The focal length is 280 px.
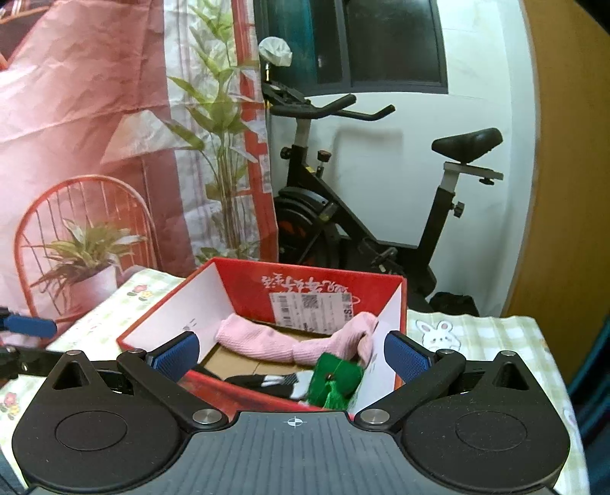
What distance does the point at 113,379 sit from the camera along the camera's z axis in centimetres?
7.2

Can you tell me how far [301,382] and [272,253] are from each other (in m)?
0.85

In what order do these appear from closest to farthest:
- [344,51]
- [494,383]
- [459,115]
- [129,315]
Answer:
[494,383] → [129,315] → [459,115] → [344,51]

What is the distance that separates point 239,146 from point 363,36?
0.91 m

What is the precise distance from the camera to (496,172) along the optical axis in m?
0.68

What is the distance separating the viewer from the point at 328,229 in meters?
1.13

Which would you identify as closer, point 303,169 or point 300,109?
point 300,109

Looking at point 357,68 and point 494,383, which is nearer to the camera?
point 494,383

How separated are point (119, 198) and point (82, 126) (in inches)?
8.76

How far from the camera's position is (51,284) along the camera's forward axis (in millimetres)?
510

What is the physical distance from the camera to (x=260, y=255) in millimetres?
1122

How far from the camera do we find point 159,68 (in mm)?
590

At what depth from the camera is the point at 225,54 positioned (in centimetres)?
73.8

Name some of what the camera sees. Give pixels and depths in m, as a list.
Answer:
- pink cloth [290,345]: 0.407 m
- exercise bike [343,212]: 1.082 m

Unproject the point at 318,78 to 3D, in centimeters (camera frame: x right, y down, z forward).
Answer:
(14.5, -102.2, 130.2)

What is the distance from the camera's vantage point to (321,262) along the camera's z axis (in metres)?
1.22

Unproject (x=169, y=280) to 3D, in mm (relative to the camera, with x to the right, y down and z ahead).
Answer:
(-312, 37, 680)

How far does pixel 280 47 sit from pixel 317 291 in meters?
1.45
